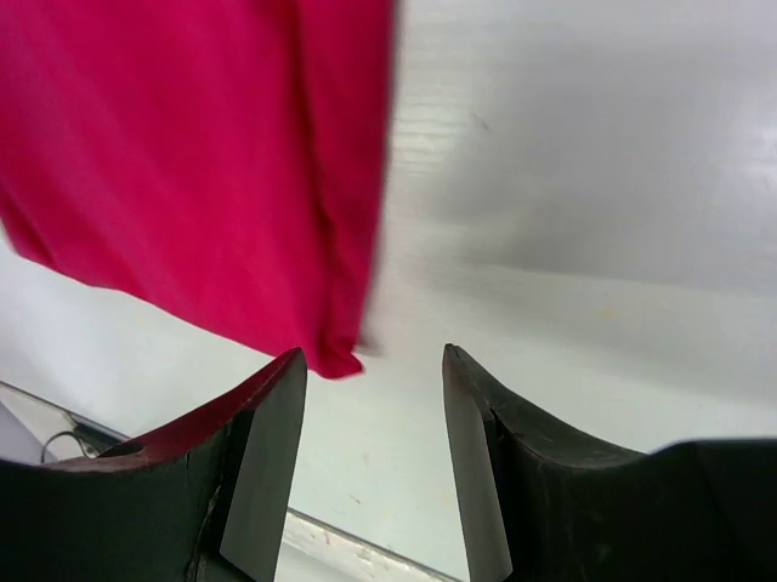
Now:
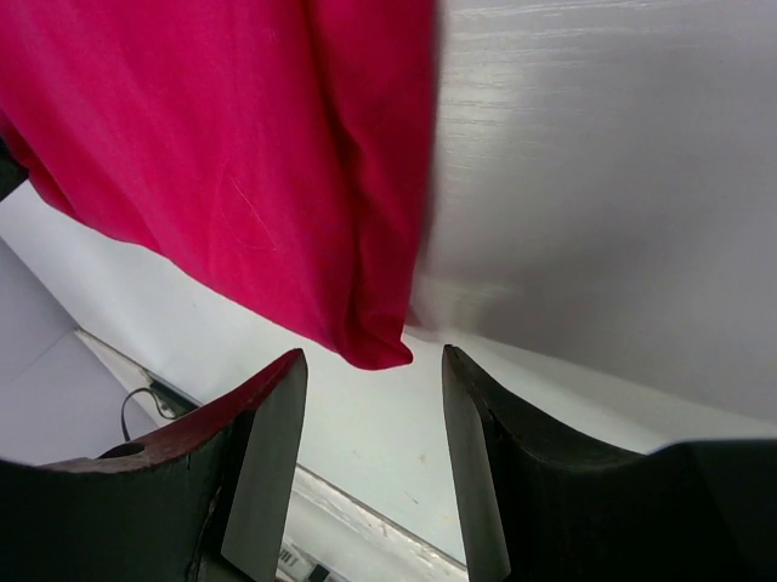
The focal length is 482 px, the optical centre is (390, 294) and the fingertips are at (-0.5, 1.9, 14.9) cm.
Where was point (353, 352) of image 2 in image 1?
[321, 364]
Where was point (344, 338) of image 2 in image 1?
[313, 355]
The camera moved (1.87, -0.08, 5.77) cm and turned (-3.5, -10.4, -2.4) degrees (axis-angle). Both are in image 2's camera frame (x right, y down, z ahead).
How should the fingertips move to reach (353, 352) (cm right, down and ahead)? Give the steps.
Same point in image 1: (321, 364)
Lens distortion: small
Without the rotation = (321, 364) rotated by (3.5, 10.4, 2.4) degrees = (407, 332)
Shift in x = 407 - 353 = 54 px
Pixels from centre = 407 - 390 = 17 px
Depth = (focal length * move right - pixels from centre * move ahead) / shift = (482 * 1.87 - 17 * 5.77) / 54 = (901.34 - 98.09) / 54 = 803.25 / 54 = 14.9 cm
Right of the camera = (x - centre x) * depth / focal length = (353 - 390) * 14.9 / 482 = -1.1 cm
Down from the camera = (y - centre y) * depth / focal length = (352 - 294) * 14.9 / 482 = 1.8 cm
Offset = (right, down, depth) - fingertips = (-1.1, 1.8, 14.9) - (-0.5, 1.9, 14.9) = (-0.6, -0.1, 0.0) cm
Would closing now pinch that exact spot? yes
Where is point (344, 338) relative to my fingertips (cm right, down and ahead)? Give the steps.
Same point in image 1: (313, 355)
Lens distortion: small
Without the rotation = (313, 355) rotated by (3.5, 10.4, 2.4) degrees = (399, 323)
Shift in x = 399 - 344 = 55 px
Pixels from centre = 399 - 390 = 9 px
Depth = (focal length * move right - pixels from centre * move ahead) / shift = (482 * 1.87 - 9 * 5.77) / 55 = (901.34 - 51.93) / 55 = 849.41 / 55 = 15.4 cm
Right of the camera = (x - centre x) * depth / focal length = (344 - 390) * 15.4 / 482 = -1.5 cm
Down from the camera = (y - centre y) * depth / focal length = (338 - 294) * 15.4 / 482 = 1.4 cm
Offset = (right, down, depth) - fingertips = (-1.5, 1.4, 15.4) - (-0.5, 1.9, 14.9) = (-1.0, -0.5, 0.5) cm
Would closing now pinch that exact spot? maybe
